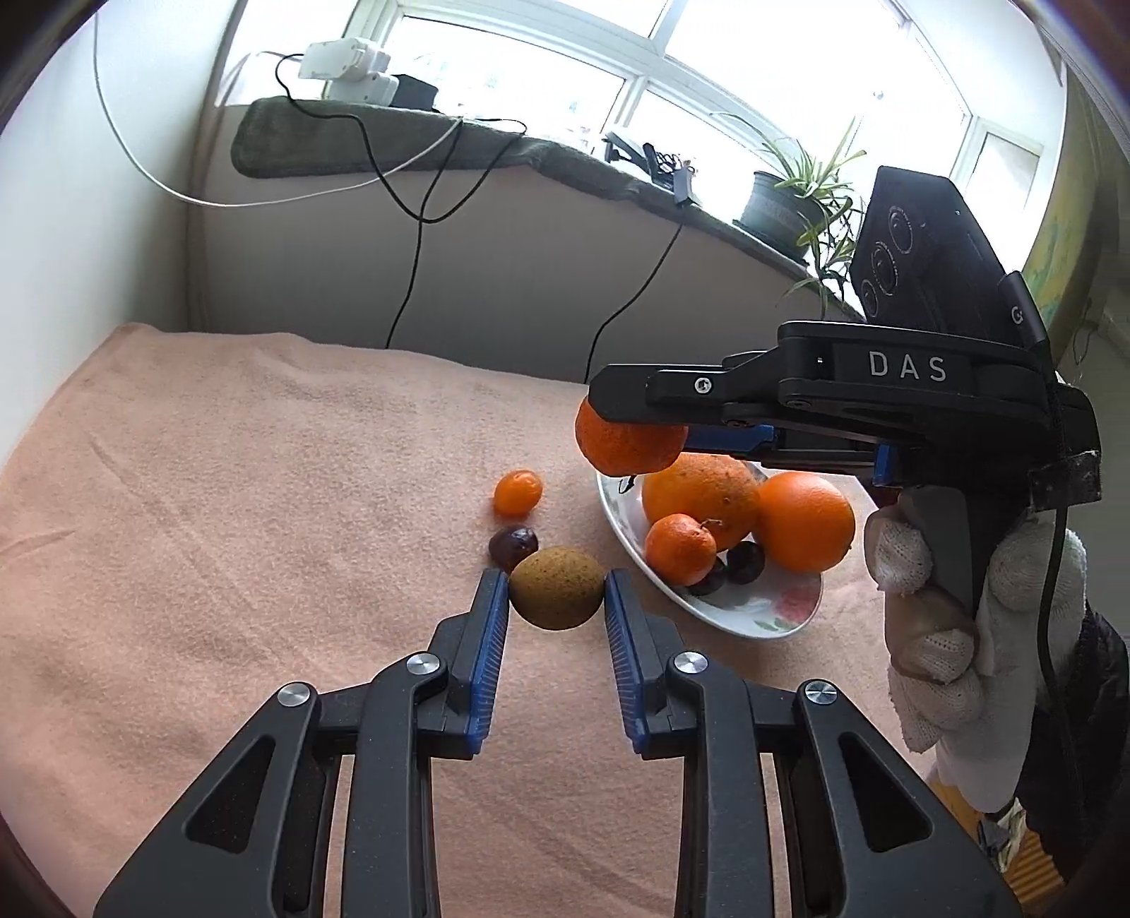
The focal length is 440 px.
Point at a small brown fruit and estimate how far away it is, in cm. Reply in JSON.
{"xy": [558, 585], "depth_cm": 11.2}
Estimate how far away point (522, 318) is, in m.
0.460
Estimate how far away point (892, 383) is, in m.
0.074
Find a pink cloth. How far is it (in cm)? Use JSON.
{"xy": [225, 521], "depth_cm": 16.4}
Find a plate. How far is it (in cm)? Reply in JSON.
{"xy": [778, 604], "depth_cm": 23.1}
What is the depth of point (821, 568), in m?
0.225
